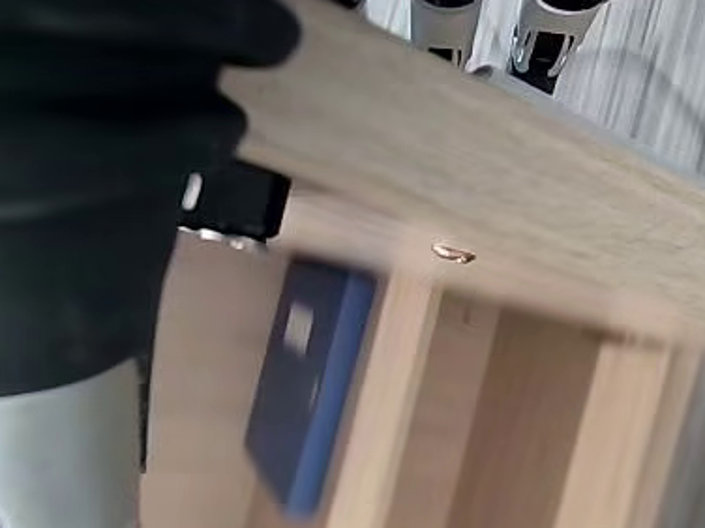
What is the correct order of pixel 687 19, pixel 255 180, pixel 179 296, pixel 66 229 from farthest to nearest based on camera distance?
pixel 687 19
pixel 179 296
pixel 255 180
pixel 66 229

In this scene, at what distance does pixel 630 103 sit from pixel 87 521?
1.09 meters

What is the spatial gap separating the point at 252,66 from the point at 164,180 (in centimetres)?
1.6

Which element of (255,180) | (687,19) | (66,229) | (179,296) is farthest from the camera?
(687,19)

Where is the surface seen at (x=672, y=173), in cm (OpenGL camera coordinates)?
(7.2, 2.0, -13.7)

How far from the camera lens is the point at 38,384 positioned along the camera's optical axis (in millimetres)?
60

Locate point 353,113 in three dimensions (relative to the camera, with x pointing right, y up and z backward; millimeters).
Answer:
(0, 23, -90)

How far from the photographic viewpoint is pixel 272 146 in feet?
0.25

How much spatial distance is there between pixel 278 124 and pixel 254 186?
55mm

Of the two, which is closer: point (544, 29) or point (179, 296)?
point (544, 29)

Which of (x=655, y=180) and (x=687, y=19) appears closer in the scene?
(x=655, y=180)

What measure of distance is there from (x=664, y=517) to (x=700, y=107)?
0.58 metres

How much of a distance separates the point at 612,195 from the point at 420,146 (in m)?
0.05

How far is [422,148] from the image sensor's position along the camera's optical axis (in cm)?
10.9

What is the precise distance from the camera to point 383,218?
137mm

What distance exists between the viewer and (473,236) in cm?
13.3

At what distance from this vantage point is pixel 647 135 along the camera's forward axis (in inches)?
37.42

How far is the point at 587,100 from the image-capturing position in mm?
1076

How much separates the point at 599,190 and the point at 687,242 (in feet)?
0.10

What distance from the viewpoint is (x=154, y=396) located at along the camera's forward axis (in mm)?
751

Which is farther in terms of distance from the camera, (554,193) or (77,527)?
(554,193)

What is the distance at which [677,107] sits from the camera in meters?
0.92

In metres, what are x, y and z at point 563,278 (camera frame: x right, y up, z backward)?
(0.056, -0.004, -0.160)
